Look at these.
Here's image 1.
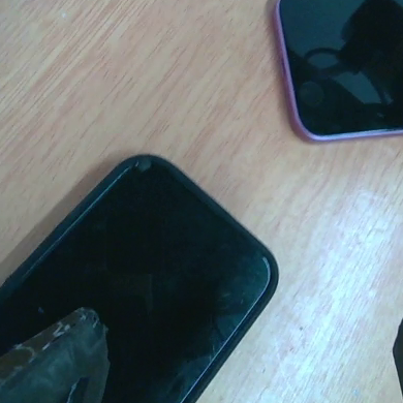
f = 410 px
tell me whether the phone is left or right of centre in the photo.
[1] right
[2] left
1
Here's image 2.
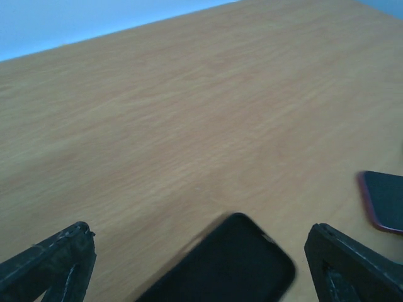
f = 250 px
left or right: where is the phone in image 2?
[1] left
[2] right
2
